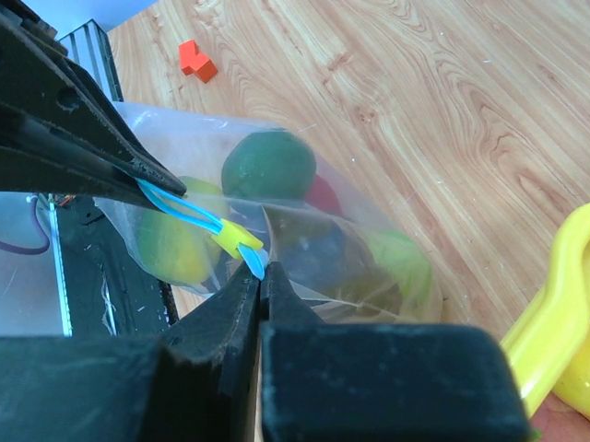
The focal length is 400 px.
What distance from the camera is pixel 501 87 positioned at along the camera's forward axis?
15.93 inches

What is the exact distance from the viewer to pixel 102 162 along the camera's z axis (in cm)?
16.4

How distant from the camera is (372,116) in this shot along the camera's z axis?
0.436 meters

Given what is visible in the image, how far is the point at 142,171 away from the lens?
17.4cm

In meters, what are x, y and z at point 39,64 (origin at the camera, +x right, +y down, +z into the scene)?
(-0.077, -0.047, 0.115)

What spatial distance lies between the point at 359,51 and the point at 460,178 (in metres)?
0.206

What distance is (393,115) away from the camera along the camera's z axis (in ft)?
1.405

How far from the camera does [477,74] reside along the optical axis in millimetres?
419

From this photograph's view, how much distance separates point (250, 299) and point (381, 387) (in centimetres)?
7.2

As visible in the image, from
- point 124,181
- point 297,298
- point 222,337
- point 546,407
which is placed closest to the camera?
point 222,337

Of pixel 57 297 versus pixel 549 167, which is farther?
pixel 57 297

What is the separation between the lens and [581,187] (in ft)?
1.141

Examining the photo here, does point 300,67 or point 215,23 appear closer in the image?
point 300,67

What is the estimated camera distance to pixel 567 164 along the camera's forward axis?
1.175 feet

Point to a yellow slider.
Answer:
[238, 239]

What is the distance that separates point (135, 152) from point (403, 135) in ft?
1.023

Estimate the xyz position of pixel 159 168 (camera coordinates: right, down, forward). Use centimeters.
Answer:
(-6.3, -2.4, 18.3)
